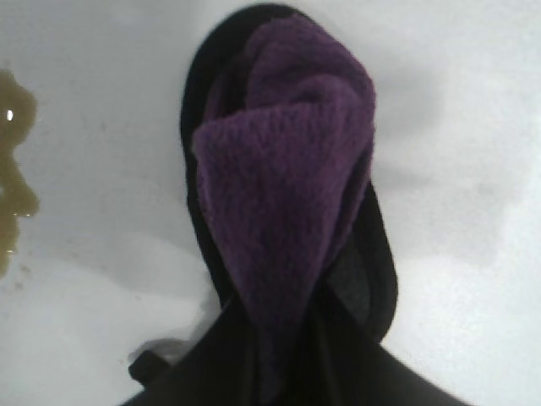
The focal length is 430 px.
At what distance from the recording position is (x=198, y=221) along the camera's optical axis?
0.435ft

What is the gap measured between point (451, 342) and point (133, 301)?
107 mm

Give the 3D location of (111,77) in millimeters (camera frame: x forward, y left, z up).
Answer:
(120, 45, 32)

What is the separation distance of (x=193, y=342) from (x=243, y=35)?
0.338 feet

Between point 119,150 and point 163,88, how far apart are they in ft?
0.08

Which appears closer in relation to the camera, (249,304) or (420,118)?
(249,304)

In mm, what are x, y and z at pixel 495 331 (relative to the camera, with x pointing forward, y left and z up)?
(140, -71, -44)

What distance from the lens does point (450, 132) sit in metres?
0.12

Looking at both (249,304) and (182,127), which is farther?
(182,127)

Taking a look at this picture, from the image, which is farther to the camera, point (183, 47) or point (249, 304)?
point (183, 47)

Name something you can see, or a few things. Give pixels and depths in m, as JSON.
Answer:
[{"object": "black rag", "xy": [287, 194], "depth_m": 0.088}]

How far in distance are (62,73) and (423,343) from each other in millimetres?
138

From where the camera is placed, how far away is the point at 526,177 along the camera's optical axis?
121mm

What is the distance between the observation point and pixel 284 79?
105 millimetres

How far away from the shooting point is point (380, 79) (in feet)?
0.38

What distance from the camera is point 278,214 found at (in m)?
0.09

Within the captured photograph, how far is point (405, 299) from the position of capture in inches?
5.45

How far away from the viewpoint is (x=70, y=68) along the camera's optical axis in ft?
0.39
